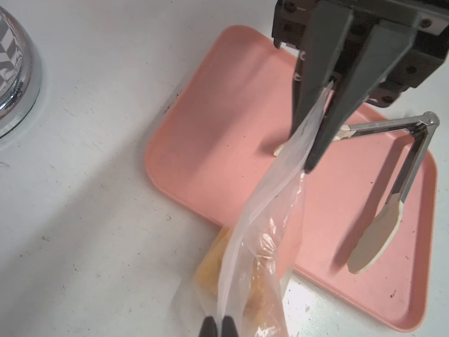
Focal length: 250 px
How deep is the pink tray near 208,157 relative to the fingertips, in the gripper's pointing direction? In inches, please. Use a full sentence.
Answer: Only counting the approach direction, the pink tray near 208,157 is forward of the fingertip plane by 6.7 in.
